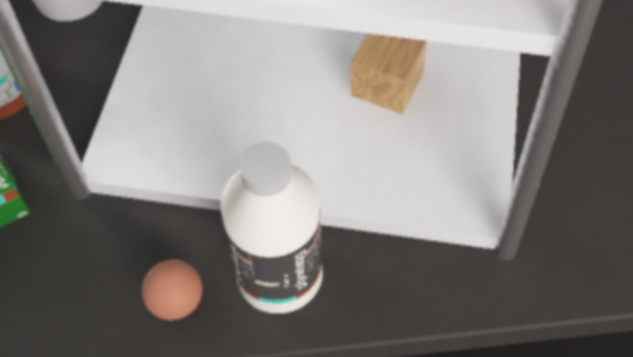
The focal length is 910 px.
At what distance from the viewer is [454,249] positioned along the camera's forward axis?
2.172 ft

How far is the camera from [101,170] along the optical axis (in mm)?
687

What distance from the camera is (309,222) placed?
55.9cm

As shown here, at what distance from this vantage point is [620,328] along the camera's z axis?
649mm

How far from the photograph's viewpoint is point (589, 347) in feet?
4.390

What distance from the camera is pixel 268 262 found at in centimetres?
57.3

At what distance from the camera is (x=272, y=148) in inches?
21.07

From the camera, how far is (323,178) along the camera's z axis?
0.677 metres
